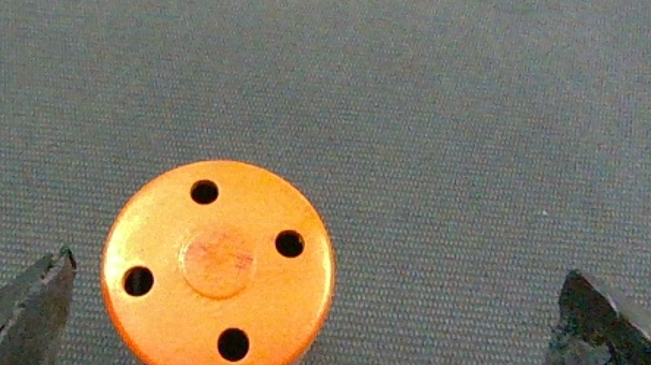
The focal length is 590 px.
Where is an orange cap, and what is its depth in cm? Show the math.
Position in the image: (219, 260)
Edge pixels: (129, 348), (322, 223)
Size in the image = sqrt((322 - 129)^2 + (348 - 223)^2) = 230 px
Real size ≈ 4.3 cm
Distance from the camera = focal length * real size / size in the image = 590 * 4.3 / 230 = 11.0 cm
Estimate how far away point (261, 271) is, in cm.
11.0
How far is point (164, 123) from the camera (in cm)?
22.8
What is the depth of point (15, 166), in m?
0.215
